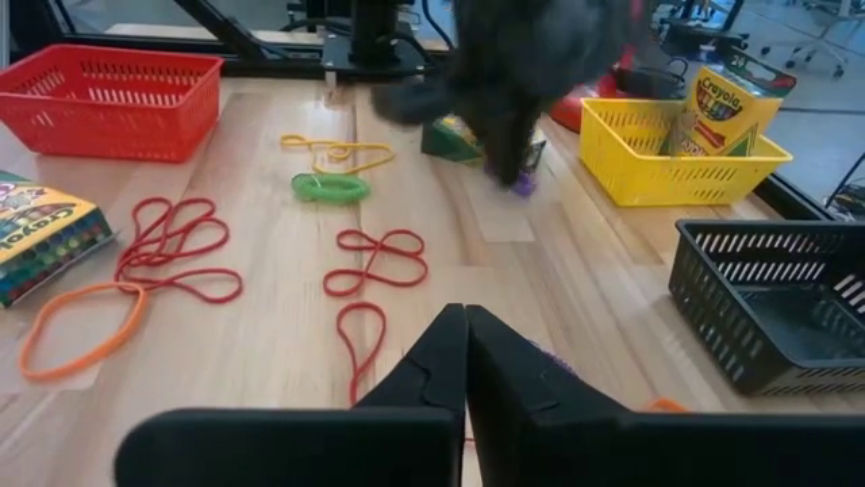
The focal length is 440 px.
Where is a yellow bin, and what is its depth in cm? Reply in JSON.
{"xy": [646, 180], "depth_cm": 36.1}
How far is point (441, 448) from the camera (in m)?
0.034
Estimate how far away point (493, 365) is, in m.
0.074
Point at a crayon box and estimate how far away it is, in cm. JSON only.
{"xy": [739, 88], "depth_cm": 36.4}
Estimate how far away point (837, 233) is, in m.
0.301
